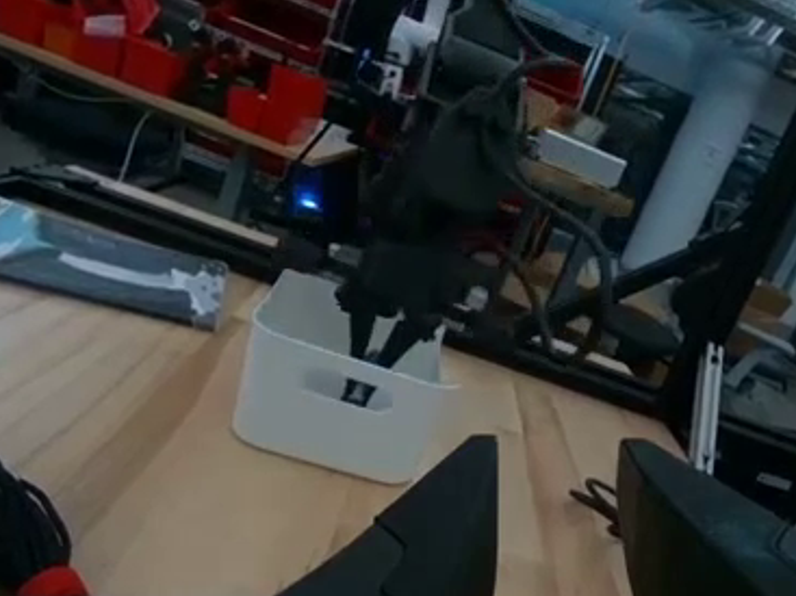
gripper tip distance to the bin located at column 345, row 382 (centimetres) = 35.6
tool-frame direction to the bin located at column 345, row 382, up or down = down
